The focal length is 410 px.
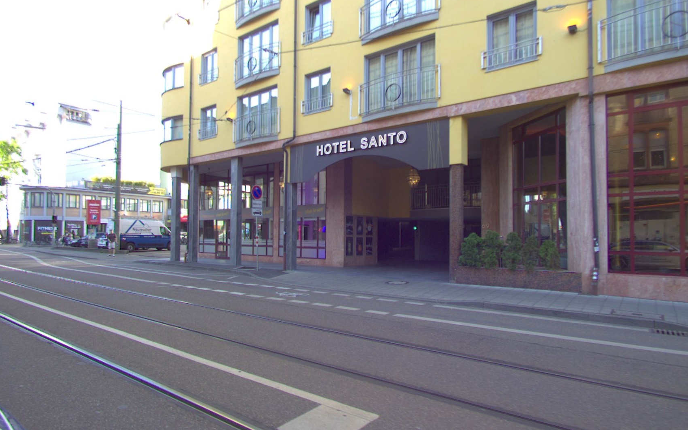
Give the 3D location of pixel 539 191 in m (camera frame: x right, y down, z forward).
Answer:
(6.72, -0.76, 14.22)

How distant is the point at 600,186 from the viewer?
1018cm

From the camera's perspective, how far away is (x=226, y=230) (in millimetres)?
23039

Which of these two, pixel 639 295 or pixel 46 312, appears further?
pixel 639 295

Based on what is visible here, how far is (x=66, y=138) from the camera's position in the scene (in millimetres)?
51402

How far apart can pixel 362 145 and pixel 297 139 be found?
318cm

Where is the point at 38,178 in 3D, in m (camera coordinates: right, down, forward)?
(-43.91, -5.04, 56.55)

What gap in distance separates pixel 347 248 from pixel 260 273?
4.08 metres

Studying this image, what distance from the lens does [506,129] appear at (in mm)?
13597

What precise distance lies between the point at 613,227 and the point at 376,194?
1160cm

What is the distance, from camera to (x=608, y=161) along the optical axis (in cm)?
1019

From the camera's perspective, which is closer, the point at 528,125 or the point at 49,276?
the point at 528,125

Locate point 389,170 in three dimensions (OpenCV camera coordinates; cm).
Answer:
(238, -229, 2149)

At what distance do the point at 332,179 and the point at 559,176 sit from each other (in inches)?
382

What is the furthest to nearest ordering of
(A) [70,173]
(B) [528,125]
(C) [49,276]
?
(A) [70,173] > (C) [49,276] > (B) [528,125]

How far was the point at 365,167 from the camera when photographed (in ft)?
64.8

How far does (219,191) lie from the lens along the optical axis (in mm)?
26107

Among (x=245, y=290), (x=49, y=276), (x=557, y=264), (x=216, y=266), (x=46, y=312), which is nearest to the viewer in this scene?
(x=46, y=312)

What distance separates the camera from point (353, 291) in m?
11.7

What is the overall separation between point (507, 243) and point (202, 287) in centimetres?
916

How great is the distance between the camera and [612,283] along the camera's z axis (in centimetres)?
990

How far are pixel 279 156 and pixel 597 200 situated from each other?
12.6 meters

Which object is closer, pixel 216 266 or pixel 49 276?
pixel 49 276
